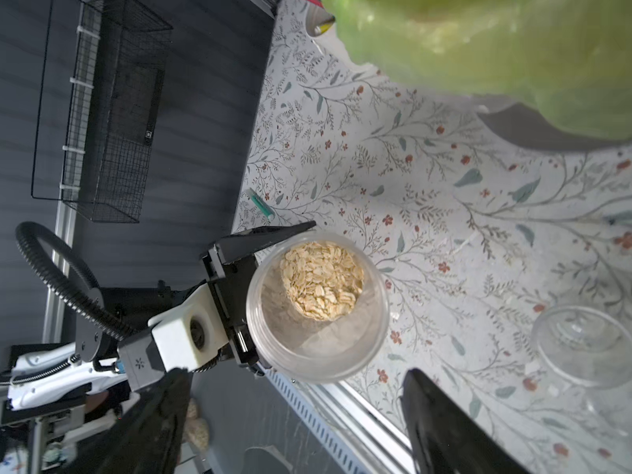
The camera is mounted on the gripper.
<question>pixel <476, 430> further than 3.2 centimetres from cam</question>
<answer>Yes.</answer>
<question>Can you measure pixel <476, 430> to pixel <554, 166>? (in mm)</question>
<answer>Roughly 345 millimetres.</answer>
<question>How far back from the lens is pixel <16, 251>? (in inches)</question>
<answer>19.1 inches, roughly.</answer>
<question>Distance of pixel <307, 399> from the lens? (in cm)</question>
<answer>Roughly 52.8 centimetres from the viewpoint.</answer>
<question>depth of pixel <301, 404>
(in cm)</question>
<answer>Roughly 53.6 centimetres from the viewpoint.</answer>
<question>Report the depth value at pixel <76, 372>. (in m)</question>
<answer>The camera is 0.298 metres from pixel <76, 372>.</answer>
